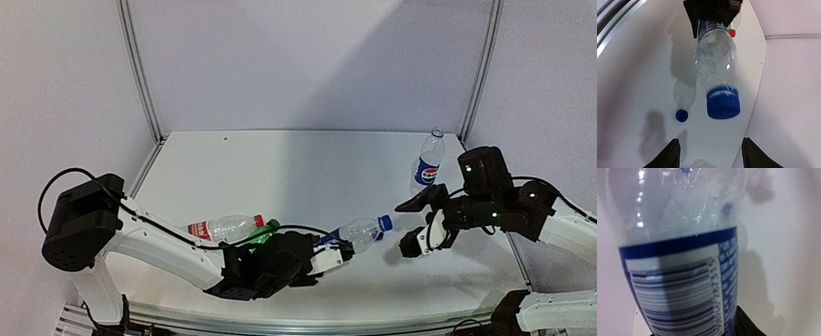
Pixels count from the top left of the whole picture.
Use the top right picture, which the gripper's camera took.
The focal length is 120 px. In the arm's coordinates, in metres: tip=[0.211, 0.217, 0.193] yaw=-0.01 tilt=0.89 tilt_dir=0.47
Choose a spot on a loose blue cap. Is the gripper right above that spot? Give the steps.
Loose blue cap: at (681, 115)
Where the gripper would land: (644, 106)
Offset right in the picture ≈ 0.087 m
Offset up in the picture ≈ -0.035 m
Picture right, in the arm's axes = (cos(yaw), sin(yaw)) = (cos(-0.01), sin(-0.01)) = (1.000, -0.010)
Picture up, in the arm's axes = (-sin(yaw), cos(yaw)) = (0.010, 1.000)
Move = offset right * picture right + offset up * picture up = 0.087 * (1.000, -0.010) + (-0.035) * (0.010, 1.000) = (0.087, -0.036) m
Goal = tip + move = (0.211, 0.217) + (0.087, -0.036) = (0.298, 0.181) m
Length of the move = sqrt(0.087^2 + (-0.036)^2) = 0.094 m
Lined up (within 0.02 m)? 0.094 >= 0.02, so no
